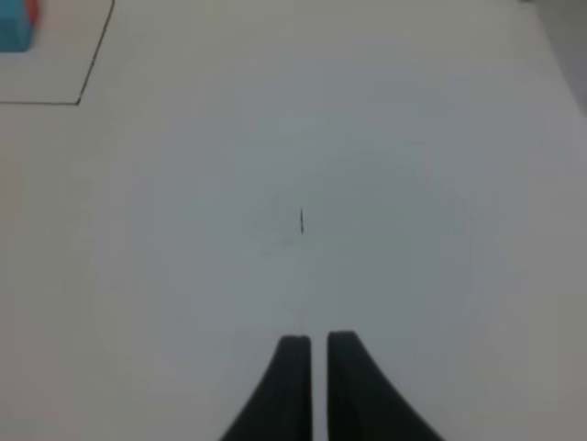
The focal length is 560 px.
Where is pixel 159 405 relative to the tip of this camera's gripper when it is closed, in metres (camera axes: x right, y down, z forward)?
(-0.087, 0.084, 0.229)

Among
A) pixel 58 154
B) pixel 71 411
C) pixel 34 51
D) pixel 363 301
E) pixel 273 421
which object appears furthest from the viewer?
pixel 34 51

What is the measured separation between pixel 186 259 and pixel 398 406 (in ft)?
1.133

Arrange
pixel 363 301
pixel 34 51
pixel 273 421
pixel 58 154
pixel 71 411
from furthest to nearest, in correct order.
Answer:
pixel 34 51, pixel 58 154, pixel 363 301, pixel 71 411, pixel 273 421

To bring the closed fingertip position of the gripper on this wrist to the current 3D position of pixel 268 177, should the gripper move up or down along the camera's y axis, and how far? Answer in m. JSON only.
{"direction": "up", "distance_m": 0.067}

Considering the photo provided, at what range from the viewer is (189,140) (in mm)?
497

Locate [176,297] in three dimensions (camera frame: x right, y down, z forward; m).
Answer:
(-0.085, 0.054, 0.398)

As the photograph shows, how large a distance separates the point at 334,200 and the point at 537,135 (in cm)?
21.4

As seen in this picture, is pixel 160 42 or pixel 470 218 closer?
pixel 470 218

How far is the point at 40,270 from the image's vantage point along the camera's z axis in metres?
0.404

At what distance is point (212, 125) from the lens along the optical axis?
20.11 inches

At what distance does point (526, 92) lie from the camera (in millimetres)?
568

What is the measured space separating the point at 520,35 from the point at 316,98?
0.862ft

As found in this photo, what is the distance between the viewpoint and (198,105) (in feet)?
1.727

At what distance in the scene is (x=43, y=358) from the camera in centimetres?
36.3

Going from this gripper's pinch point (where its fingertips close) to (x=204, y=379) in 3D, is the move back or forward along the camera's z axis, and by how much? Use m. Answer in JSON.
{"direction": "forward", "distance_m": 0.241}

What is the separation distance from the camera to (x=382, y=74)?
57.3cm

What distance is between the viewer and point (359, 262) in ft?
1.400

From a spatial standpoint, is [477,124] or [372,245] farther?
[477,124]

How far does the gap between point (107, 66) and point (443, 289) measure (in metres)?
0.383

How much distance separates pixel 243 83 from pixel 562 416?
39.2 cm

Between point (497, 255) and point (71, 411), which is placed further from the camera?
point (497, 255)

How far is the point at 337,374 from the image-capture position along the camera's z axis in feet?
0.318

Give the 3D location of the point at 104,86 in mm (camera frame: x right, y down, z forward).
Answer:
(-182, -127, 534)

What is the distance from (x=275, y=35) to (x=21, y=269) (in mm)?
355

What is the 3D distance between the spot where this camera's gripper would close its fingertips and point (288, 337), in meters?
0.269

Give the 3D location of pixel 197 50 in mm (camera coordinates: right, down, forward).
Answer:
(-101, -177, 580)
